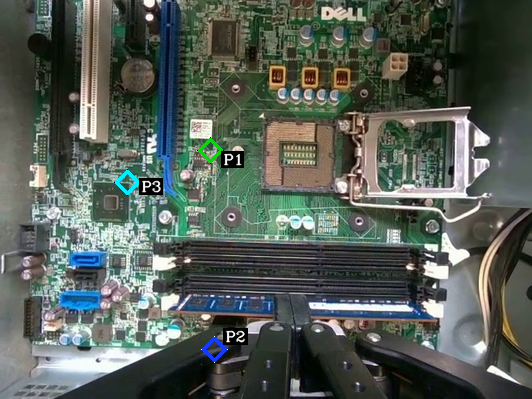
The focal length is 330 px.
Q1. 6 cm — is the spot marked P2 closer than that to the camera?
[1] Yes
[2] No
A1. [2] No

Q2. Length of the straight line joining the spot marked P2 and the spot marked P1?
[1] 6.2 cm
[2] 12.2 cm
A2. [2] 12.2 cm

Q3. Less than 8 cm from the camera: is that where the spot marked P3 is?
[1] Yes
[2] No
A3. [2] No

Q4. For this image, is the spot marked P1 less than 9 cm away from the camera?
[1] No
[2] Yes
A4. [1] No

